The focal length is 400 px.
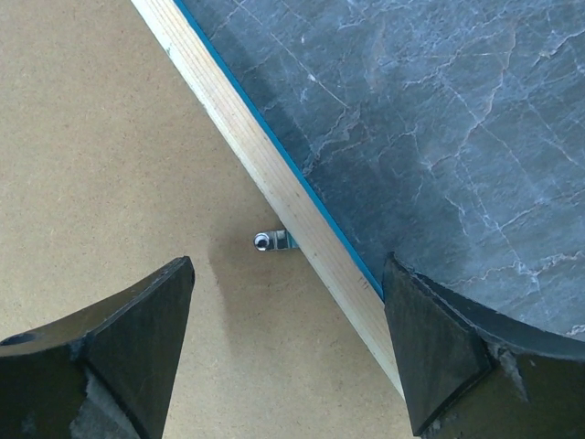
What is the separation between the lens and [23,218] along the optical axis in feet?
0.614

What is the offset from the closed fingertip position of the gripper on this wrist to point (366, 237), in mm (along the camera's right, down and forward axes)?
(33, -10, 14)

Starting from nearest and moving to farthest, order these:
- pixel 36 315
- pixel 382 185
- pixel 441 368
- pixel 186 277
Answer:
pixel 441 368, pixel 186 277, pixel 382 185, pixel 36 315

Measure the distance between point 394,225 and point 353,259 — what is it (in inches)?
0.97

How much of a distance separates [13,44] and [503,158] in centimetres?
22.4

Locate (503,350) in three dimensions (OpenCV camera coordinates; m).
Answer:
(0.035, 0.022, 0.065)

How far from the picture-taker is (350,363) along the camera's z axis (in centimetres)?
16.3

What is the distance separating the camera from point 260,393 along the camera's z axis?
0.563 feet

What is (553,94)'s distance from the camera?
14.8 centimetres

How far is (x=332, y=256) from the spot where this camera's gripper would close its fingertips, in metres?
0.018

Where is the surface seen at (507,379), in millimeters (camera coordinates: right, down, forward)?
(35, 26, 64)

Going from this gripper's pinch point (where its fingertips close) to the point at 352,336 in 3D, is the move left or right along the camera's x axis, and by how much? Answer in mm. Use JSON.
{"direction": "right", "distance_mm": 27}

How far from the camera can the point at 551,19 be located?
0.483 ft

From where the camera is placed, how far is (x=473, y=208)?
15.5 cm

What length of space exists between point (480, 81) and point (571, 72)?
32mm

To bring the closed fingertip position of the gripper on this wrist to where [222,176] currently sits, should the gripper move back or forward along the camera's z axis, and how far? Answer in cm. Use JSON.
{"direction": "forward", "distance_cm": 2.1}

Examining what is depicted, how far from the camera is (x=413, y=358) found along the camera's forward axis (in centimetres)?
11.1

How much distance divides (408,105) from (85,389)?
14.3 cm

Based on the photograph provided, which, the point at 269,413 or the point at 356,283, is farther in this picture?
the point at 269,413

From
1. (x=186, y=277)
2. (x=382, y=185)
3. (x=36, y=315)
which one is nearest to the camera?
(x=186, y=277)

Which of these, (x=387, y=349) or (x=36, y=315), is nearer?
(x=387, y=349)

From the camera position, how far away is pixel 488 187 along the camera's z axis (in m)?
0.153

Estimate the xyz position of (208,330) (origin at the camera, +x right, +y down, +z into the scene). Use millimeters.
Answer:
(-37, 49, 174)

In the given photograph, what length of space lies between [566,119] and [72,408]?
0.176 m

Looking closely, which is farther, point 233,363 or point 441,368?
point 233,363

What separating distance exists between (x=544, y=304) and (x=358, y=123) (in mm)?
101

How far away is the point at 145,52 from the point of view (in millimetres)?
173
